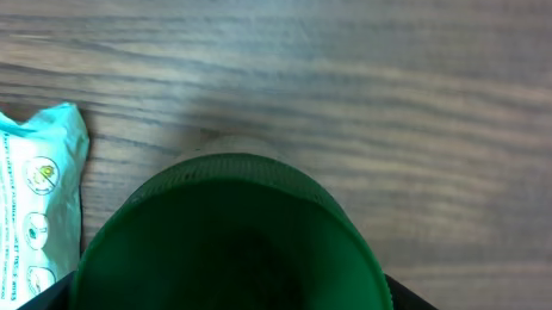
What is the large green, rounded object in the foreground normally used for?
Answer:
Closing a container
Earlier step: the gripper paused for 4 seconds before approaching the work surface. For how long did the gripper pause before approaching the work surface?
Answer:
4 seconds
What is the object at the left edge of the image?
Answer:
It is a teal packet with printed markings.
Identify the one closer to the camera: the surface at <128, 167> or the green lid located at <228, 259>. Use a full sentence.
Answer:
For the surface at <128, 167> versus the green lid located at <228, 259>, closer to the camera is the green lid located at <228, 259>.
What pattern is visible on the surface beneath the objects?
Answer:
Streaked wood grain
